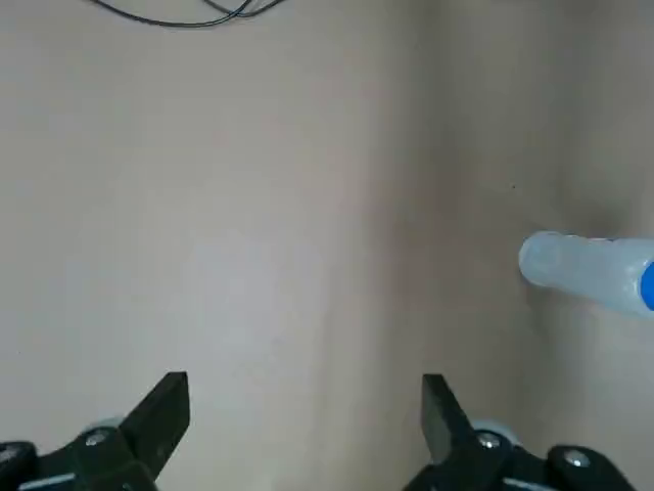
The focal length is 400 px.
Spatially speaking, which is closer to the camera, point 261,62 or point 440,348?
point 261,62

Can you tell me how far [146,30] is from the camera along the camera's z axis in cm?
58.3

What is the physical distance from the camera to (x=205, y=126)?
59.6 cm

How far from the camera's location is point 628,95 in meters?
0.604

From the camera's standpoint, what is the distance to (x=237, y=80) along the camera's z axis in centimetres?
59.2

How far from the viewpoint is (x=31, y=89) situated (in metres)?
0.588

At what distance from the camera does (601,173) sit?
61.5 centimetres

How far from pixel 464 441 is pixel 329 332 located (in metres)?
0.537

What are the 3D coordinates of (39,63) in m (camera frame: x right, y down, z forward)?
(-0.431, -0.279, 0.585)

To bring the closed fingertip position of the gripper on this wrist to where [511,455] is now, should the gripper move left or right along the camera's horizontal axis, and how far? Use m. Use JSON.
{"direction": "right", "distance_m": 0.051}

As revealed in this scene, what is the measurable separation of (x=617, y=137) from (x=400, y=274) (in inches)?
15.71

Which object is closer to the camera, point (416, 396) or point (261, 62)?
point (261, 62)

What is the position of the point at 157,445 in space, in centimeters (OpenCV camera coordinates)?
(-5.1, 5.8, 11.7)

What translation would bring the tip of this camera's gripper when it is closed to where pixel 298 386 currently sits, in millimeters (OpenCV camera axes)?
(-40, 165, 478)

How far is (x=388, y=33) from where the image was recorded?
0.590 metres

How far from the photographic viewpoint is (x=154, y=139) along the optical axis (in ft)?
1.957

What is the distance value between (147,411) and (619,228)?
0.730 m

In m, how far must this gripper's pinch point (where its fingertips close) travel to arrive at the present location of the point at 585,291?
0.433

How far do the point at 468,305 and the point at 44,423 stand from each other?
2.314 ft

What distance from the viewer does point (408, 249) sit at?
621mm

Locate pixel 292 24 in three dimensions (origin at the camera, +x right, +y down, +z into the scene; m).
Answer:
(-0.054, -0.338, 0.586)

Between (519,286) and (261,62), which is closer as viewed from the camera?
(261,62)

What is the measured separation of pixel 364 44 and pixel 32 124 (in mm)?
514

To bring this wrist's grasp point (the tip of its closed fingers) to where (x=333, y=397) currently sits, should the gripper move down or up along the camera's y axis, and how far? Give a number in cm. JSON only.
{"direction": "down", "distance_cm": 18.5}

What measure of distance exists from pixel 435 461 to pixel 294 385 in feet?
1.785
